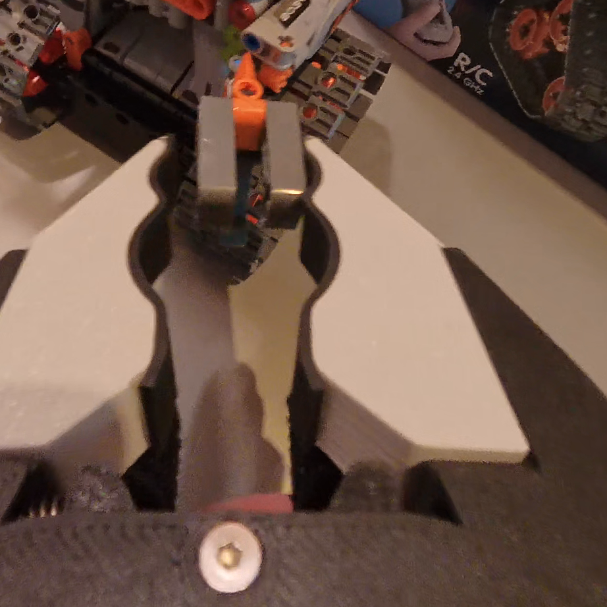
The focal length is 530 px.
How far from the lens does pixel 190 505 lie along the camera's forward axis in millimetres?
190

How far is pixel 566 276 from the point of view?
26.4 cm

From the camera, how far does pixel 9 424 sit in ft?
0.213

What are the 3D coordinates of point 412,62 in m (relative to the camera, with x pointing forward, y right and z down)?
(0.295, 0.063, -0.141)

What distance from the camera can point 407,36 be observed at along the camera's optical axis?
290 mm

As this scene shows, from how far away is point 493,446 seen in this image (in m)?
0.071

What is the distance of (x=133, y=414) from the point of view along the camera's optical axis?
0.071 meters

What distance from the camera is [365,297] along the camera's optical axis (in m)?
0.087

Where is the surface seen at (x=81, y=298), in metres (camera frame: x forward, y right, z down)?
(0.080, -0.035, -0.001)

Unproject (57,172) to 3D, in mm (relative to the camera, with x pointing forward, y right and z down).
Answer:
(215, -108, -58)

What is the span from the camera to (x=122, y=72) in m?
0.192

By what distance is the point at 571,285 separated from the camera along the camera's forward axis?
0.863 ft
